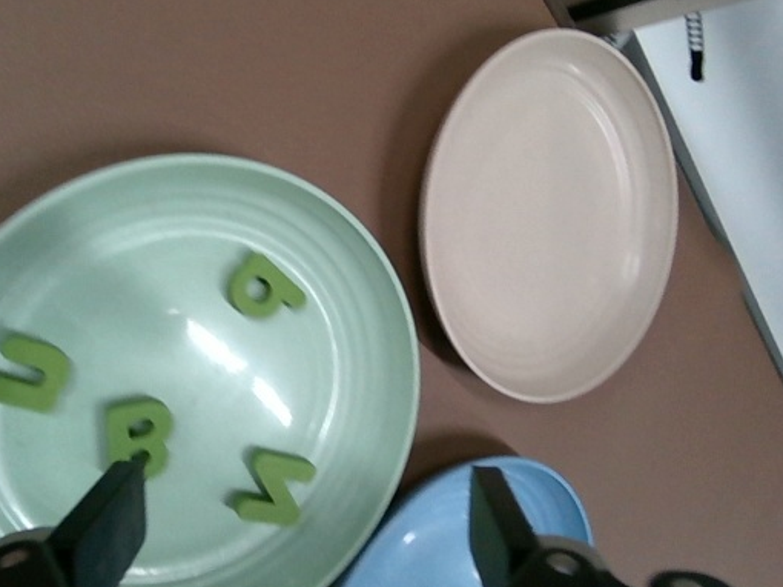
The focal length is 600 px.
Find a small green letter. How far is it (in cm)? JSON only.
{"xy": [137, 423], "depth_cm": 23.4}
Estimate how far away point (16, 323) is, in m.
0.208
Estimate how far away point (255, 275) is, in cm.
24.9
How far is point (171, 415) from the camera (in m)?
0.238
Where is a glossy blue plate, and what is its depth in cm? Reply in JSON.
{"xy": [418, 564], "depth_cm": 32.2}
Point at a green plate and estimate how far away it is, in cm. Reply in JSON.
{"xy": [114, 272], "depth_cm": 22.6}
